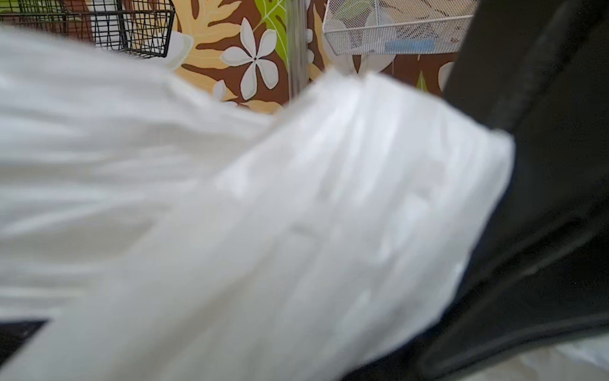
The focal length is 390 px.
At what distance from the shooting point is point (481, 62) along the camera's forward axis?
0.06 meters

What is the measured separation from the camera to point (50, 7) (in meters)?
0.50

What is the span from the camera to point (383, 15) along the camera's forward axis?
2.197ft

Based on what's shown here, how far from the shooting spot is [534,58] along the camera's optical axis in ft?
0.18

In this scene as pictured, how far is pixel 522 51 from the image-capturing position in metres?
0.06

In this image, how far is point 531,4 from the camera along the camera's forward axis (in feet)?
0.18

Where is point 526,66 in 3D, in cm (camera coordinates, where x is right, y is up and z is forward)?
(3.3, 1.7, 5.4)

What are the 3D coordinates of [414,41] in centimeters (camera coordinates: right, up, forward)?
(16.3, 20.6, 55.0)

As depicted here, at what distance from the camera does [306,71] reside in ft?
2.77

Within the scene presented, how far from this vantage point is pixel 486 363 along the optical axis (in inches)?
2.78

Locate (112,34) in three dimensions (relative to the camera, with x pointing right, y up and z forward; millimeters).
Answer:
(-274, 212, 559)

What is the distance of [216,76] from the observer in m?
0.72
